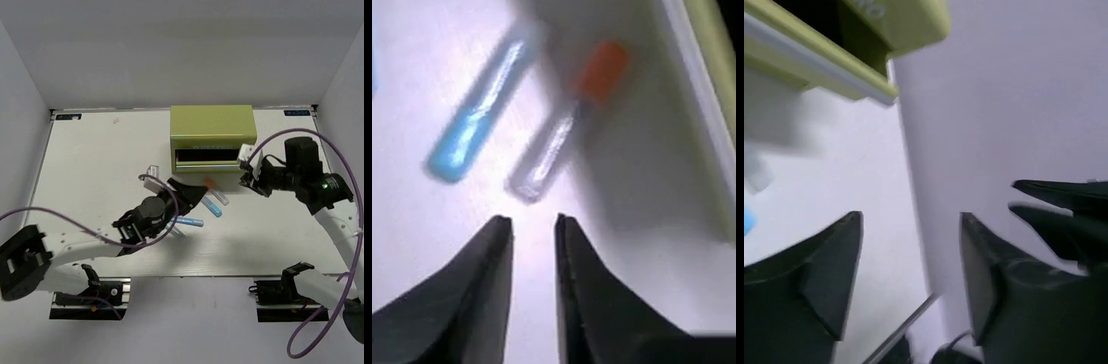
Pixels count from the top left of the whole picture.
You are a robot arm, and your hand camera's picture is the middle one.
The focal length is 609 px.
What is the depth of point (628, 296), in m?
0.10
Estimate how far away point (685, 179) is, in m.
0.43
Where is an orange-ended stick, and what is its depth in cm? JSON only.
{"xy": [567, 115], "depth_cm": 40.7}
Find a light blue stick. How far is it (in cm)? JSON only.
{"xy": [476, 107], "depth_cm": 39.4}
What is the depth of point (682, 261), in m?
0.43
